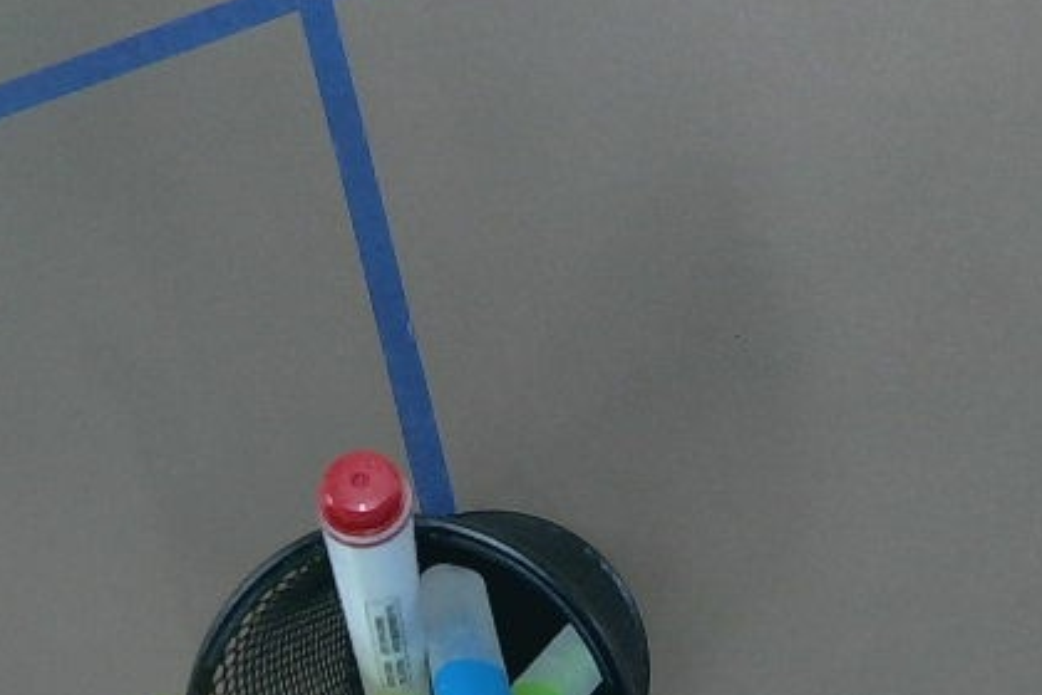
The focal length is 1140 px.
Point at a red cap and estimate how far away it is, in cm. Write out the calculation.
Location: (363, 500)
Edges: (318, 496), (408, 496)
Size in pixels = 408 - 318 = 90 px
Physical size ≈ 1.5 cm
Depth = focal length * physical size / size in pixels = 1140 * 1.5 / 90 = 19.0 cm
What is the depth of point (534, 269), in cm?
31.1
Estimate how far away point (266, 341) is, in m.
0.327
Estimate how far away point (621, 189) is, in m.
0.307
